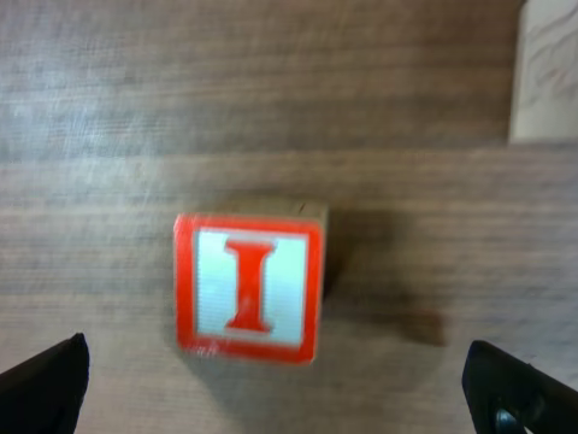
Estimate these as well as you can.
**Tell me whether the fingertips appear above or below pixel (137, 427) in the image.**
Above.

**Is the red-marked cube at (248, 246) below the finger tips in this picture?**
No.

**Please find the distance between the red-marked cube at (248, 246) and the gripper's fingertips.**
Roughly 3.6cm.

